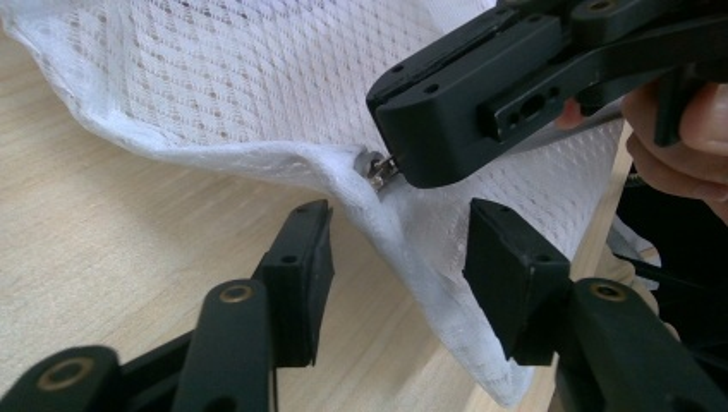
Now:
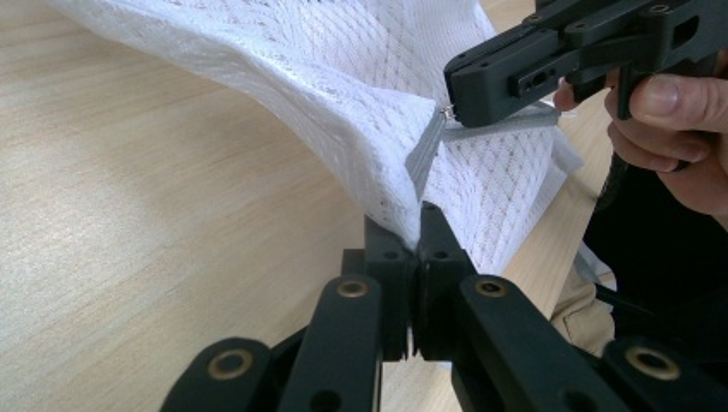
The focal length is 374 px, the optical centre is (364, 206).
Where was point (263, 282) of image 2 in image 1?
hidden
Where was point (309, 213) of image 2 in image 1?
hidden
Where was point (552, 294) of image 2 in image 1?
hidden
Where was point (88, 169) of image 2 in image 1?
[98, 203]
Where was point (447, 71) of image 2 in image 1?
moved
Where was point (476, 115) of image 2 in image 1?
moved
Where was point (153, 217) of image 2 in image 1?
[165, 244]
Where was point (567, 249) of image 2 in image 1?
[599, 232]
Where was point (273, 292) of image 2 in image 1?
hidden
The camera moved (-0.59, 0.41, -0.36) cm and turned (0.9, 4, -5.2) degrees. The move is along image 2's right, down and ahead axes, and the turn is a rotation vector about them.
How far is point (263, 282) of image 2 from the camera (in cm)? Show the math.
Same point in image 1: hidden, so can't triangulate
Depth by eye ≈ 12.9 cm
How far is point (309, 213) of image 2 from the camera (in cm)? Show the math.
Same point in image 1: hidden, so can't triangulate
Depth by eye ≈ 14.9 cm
